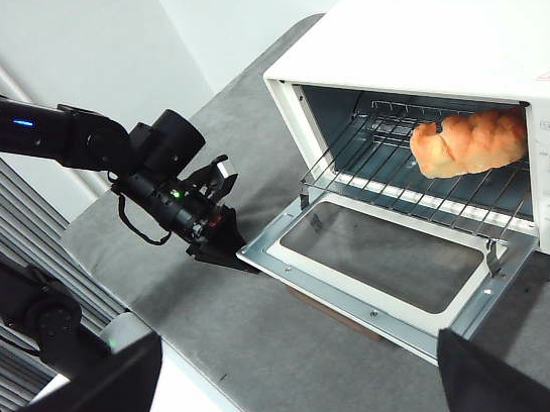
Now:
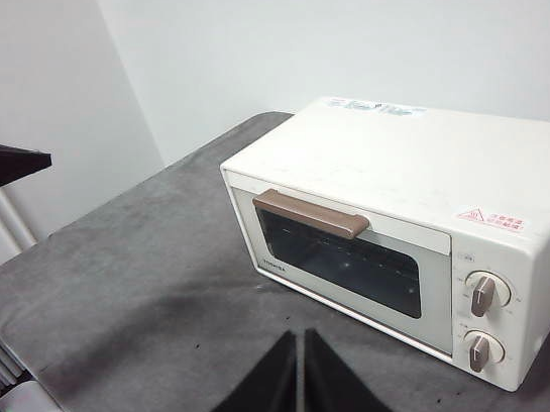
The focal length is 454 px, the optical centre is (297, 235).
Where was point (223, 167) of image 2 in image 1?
[265, 77]
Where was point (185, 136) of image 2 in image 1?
[230, 62]
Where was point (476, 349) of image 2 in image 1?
out of view
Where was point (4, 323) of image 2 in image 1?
[94, 264]
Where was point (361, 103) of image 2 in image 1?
out of view
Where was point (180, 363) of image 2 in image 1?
[256, 281]
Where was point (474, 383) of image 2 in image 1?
out of view
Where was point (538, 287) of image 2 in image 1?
out of view
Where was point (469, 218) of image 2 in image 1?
out of view
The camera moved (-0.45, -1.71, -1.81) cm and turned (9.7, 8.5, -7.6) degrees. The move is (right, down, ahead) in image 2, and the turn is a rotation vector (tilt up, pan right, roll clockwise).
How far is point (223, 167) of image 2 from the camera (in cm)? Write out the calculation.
Match in image 1: (265, 77)
Lens distortion: small
Without the rotation = (265, 77) rotated by (-9.7, -8.5, 7.6) degrees = (215, 150)
Parallax in y = 150 - 167 = -17 px
Pixels from centre = 150 - 235 = -85 px
Depth = (focal length · move down - pixels from centre · move ahead) / parallax = (454 · (-1.71) - (-85) · (-1.81)) / (-17) = (-776.34 - 153.85) / (-17) = -930.19 / (-17) = 54.7 cm
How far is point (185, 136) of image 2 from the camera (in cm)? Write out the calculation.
Match in image 1: (230, 62)
Lens distortion: small
Without the rotation = (230, 62) rotated by (-9.7, -8.5, 7.6) degrees = (183, 130)
Parallax in y = 130 - 136 = -6 px, too small to triangulate
Depth ≈ 154.6 cm
